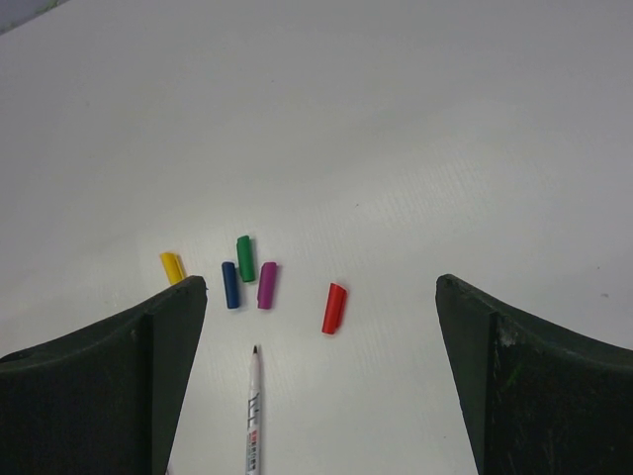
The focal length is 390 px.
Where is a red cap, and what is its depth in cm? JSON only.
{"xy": [337, 297], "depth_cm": 32.2}
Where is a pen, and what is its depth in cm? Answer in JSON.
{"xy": [253, 440], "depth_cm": 31.6}
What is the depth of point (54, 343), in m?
0.09
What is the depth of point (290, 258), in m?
0.35
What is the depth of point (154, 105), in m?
0.43
